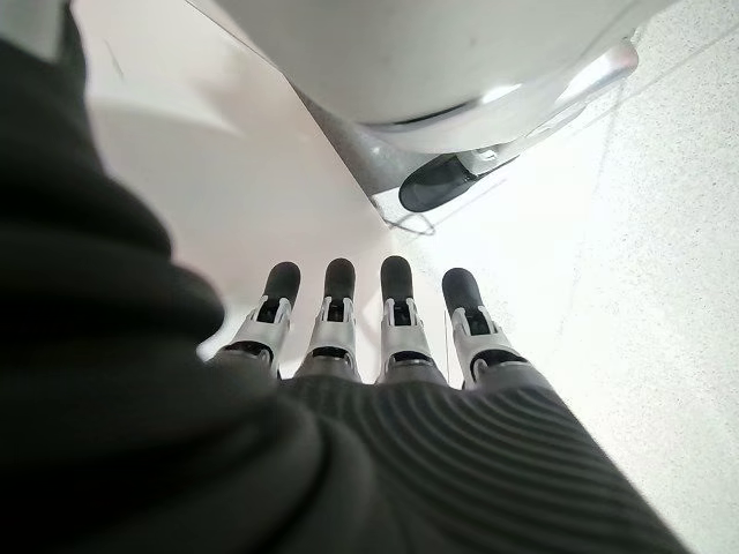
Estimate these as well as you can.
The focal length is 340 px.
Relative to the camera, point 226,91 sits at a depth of twenty-eight centimetres.
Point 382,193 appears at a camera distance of fifty-four centimetres.
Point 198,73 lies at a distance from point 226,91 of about three centimetres.
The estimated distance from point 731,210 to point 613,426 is thirty-four centimetres.
